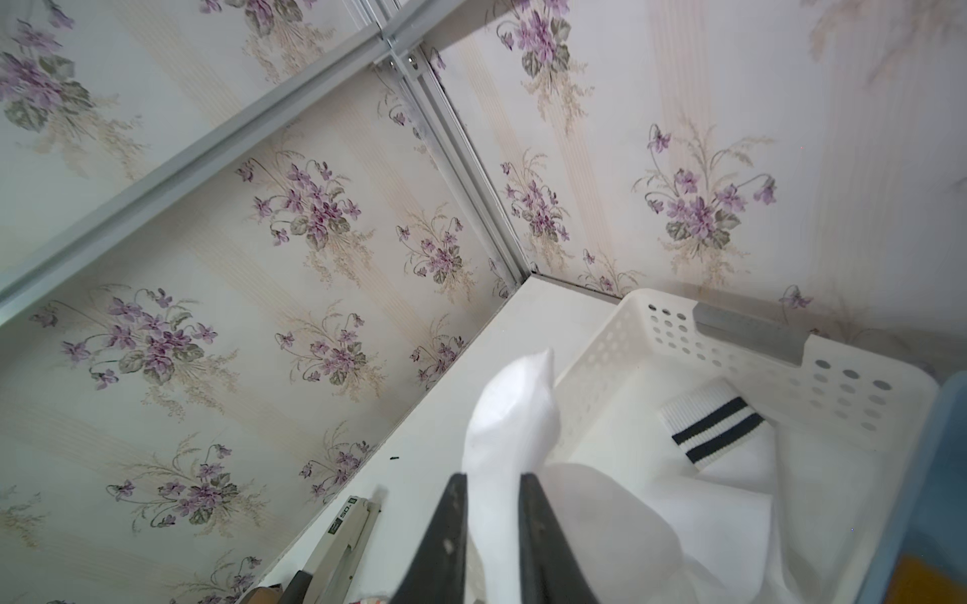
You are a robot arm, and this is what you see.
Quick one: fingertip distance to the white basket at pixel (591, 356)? approximately 26.8cm
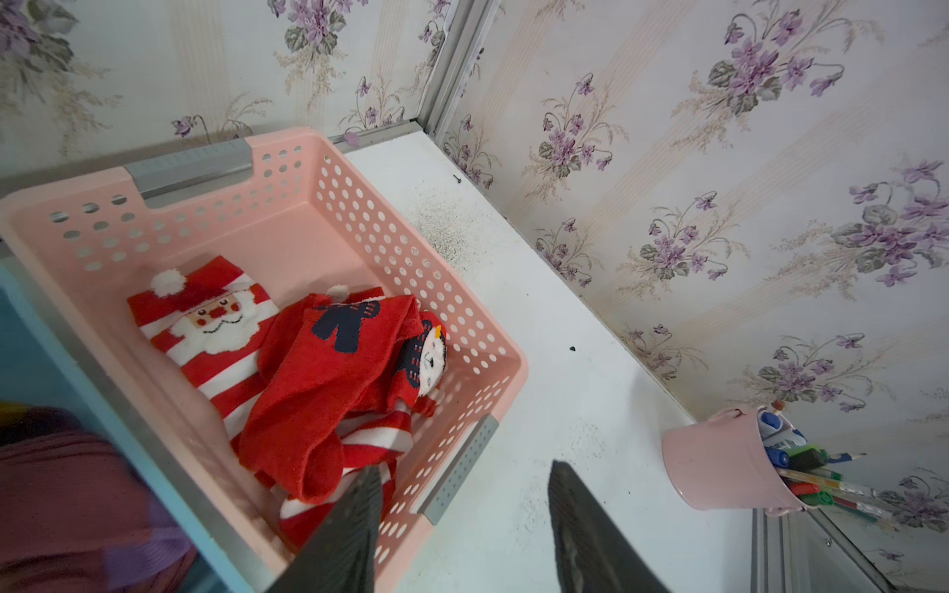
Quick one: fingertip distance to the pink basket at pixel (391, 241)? approximately 26.2cm
